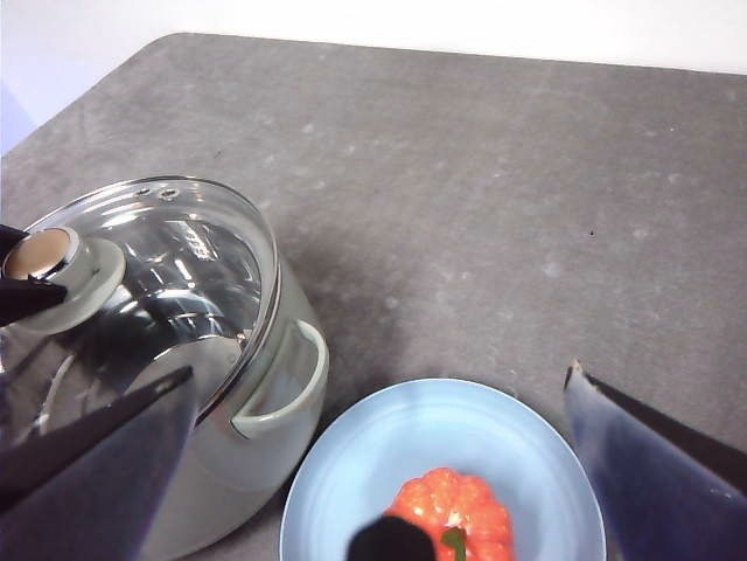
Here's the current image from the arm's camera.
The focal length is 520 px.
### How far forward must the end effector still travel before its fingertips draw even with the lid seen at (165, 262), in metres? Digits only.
0.290

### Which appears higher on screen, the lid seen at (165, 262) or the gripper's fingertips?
the lid seen at (165, 262)

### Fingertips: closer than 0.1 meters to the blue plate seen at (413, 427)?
no

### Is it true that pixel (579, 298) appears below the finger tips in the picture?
no

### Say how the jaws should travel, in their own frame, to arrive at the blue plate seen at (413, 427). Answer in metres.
right by 0.024, down by 0.173 and forward by 0.211

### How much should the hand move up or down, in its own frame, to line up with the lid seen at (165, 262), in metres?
down by 0.071

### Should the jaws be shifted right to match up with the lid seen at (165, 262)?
no

